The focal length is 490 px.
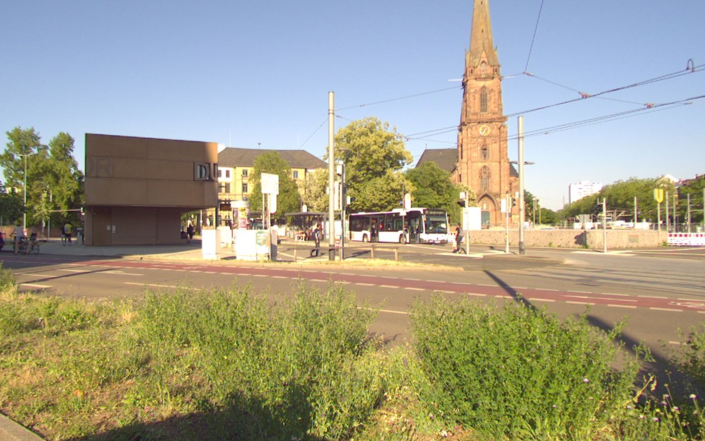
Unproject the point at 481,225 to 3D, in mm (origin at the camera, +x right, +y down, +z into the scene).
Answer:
(14294, 474, 57536)

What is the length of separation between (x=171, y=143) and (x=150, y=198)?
13.6 feet

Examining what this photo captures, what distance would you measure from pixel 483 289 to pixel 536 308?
279 centimetres

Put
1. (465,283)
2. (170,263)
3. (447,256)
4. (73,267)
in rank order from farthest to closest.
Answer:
(447,256), (170,263), (73,267), (465,283)

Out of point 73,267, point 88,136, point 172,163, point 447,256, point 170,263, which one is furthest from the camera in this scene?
point 172,163

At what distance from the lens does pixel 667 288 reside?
13.4m

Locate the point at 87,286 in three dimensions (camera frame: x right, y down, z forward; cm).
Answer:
(-698, 170, 1233)

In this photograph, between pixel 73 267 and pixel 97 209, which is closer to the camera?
pixel 73 267

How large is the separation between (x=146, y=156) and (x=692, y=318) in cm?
3209

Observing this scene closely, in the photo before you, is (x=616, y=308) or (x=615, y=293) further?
(x=615, y=293)

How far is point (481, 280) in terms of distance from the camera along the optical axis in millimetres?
14828

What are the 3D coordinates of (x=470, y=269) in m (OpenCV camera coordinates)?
(4.49, 1.80, 19.63)

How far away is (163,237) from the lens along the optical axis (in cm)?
3741

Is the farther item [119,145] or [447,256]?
[119,145]

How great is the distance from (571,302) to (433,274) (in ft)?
19.7

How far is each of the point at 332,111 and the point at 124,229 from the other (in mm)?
22319

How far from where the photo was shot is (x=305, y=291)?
459 inches

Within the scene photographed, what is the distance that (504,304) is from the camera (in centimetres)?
997

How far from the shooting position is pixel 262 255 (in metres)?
18.5

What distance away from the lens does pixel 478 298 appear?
35.2ft

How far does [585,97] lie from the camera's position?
16.0m

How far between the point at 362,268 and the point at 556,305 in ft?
26.2

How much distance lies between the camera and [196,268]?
56.9 feet
